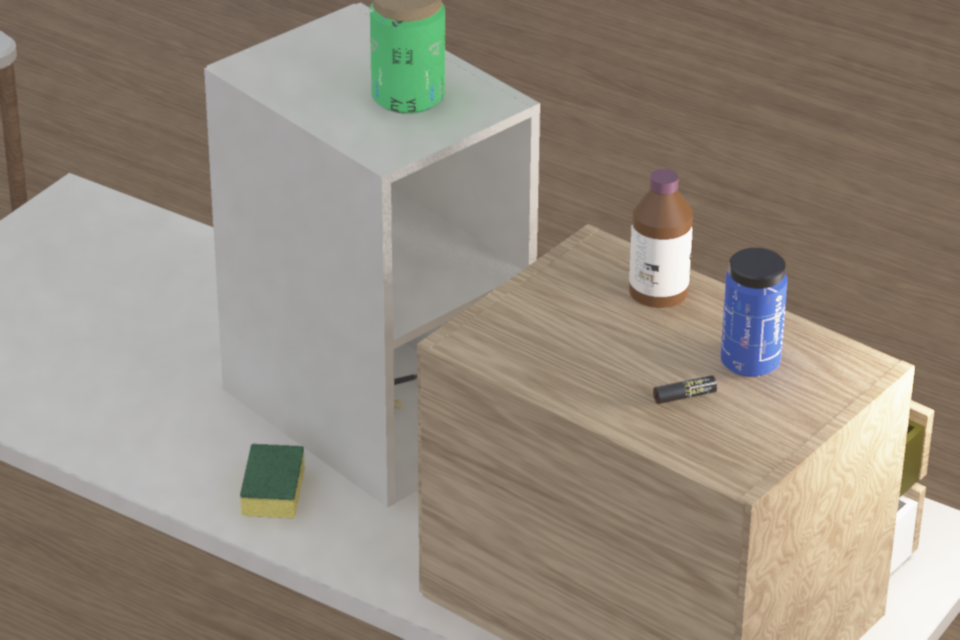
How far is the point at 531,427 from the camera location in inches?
116.54

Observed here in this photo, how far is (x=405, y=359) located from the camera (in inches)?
140.47

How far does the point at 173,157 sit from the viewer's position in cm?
513.6

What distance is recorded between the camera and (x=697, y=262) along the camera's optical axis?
4.869 metres

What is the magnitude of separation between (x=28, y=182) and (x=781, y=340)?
2389 millimetres

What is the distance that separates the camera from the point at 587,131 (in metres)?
5.219

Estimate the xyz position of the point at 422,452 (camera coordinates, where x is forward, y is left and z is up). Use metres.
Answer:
(3.097, 0.063, -0.144)

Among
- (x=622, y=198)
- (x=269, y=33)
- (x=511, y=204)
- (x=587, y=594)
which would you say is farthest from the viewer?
(x=269, y=33)

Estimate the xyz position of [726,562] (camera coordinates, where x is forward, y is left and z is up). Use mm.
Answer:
(2861, -248, -244)

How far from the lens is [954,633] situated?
13.424 ft

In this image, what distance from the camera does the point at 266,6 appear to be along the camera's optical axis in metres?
5.597

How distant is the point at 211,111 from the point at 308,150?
181mm

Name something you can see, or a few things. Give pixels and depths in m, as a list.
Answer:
- jar [753, 312]: 2.925 m
- bottle [660, 243]: 3.033 m

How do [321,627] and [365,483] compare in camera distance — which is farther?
[321,627]

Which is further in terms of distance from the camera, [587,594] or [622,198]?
[622,198]

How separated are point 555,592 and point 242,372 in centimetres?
60.7

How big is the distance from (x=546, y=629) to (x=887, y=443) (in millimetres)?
423

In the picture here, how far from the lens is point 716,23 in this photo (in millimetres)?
5552
